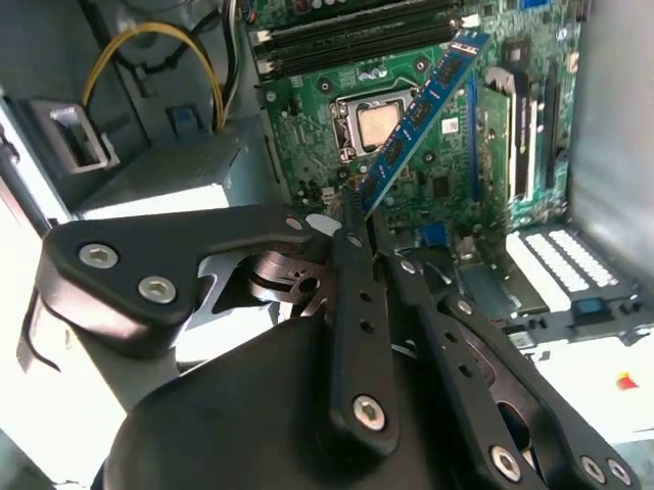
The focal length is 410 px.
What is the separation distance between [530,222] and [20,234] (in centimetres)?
38.9

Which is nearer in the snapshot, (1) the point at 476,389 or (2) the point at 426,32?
(1) the point at 476,389

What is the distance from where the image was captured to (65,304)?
2.78 inches

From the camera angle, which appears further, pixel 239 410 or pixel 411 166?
pixel 411 166

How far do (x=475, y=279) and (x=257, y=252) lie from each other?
0.27m

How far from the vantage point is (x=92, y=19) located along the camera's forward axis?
0.950 feet

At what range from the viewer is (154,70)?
31.7 centimetres

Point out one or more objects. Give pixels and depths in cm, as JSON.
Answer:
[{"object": "green motherboard", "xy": [449, 173], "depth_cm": 35.3}, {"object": "processor socket", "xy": [373, 123], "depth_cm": 32.5}, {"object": "ram", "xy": [423, 101], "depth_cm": 15.6}]

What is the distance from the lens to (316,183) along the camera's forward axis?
0.36 m

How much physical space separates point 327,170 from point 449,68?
207mm

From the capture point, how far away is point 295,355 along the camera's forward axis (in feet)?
0.26

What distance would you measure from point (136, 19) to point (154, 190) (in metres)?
0.17

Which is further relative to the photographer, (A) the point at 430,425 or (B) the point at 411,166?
(B) the point at 411,166

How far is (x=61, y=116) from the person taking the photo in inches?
7.47

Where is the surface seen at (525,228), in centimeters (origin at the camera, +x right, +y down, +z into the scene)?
(19.0, -1.3, 38.2)

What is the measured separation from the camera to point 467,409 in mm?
74

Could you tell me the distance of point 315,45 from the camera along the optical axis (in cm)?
29.6

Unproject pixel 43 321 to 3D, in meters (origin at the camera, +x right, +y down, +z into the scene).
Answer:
(-0.053, 0.015, 0.075)
